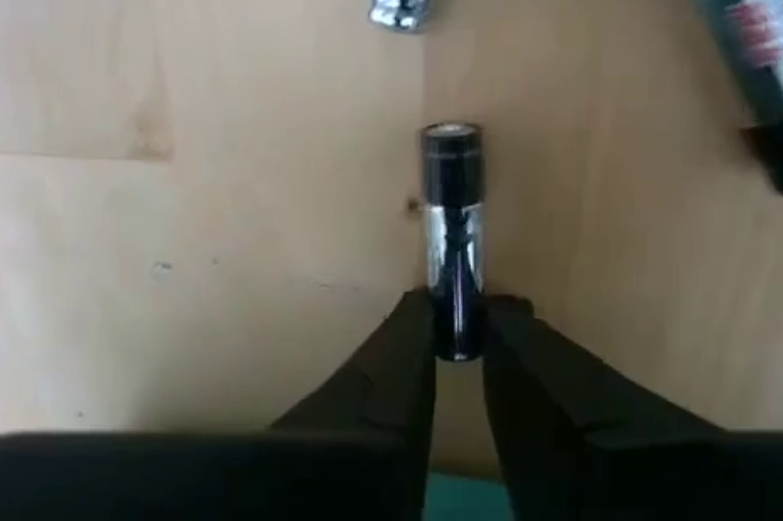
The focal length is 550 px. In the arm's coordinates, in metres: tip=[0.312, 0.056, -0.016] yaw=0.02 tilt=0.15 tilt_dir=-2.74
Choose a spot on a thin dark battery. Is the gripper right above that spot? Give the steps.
Thin dark battery: pixel (451, 235)
Spot straight below the gripper: (468, 318)
Gap right in the image ≈ -0.002 m
Gap up in the image ≈ 0.025 m
Image right, in the arm's axes = (cos(yaw), sin(yaw)) = (cos(0.02), sin(0.02)) = (1.000, 0.020)
Image up, in the arm's axes = (-sin(yaw), cos(yaw)) = (-0.020, 1.000)
Move = gap right × image right + gap up × image up = -0.002 × (1.000, 0.020) + 0.025 × (-0.020, 1.000) = (-0.003, 0.025) m
Goal = tip + move = (0.312, 0.056) + (-0.003, 0.025) = (0.309, 0.081) m
Distance to move = √((-0.003)² + 0.025²) = 0.025 m
Lined up (within 0.02 m)? 0.025 ≥ 0.02, so no
